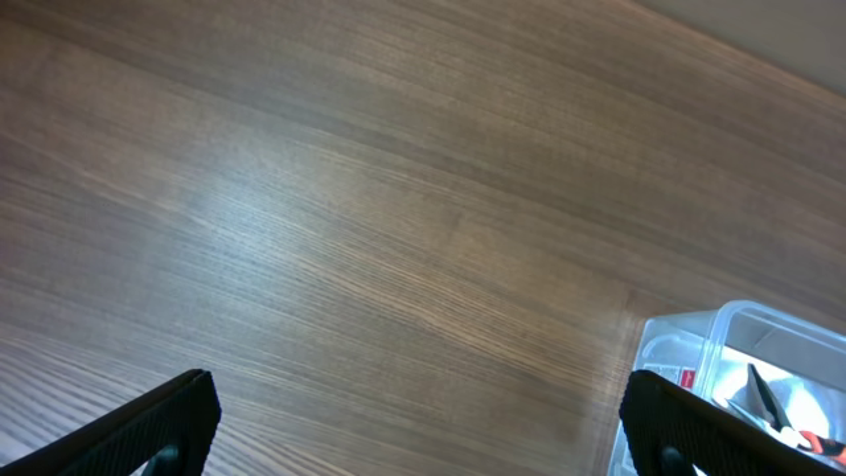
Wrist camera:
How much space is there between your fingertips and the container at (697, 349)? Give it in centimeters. 26.8
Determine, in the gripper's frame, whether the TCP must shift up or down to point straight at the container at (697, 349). down
